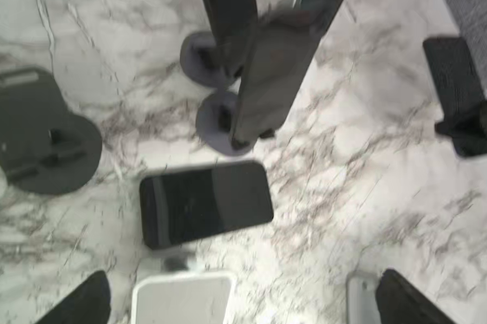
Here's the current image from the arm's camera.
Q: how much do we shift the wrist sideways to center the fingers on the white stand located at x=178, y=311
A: 1.6 in to the left
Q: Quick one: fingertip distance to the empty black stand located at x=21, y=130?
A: 8.1 in
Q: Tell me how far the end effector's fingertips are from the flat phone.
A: 8.4 in
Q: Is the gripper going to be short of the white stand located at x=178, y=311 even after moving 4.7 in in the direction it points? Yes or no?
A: no
